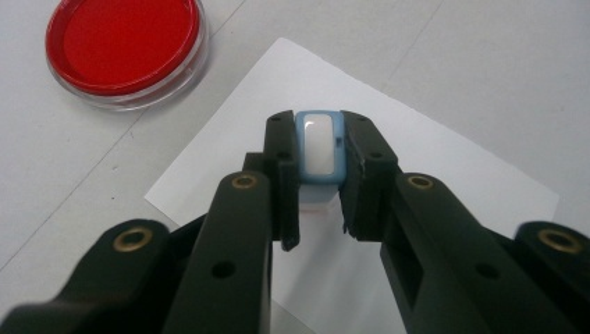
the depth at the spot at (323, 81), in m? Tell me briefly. Roughly 0.149 metres.
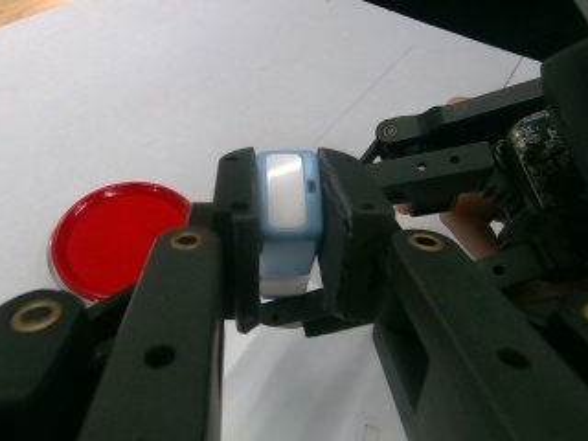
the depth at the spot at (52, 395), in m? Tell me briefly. Roughly 0.049 metres.
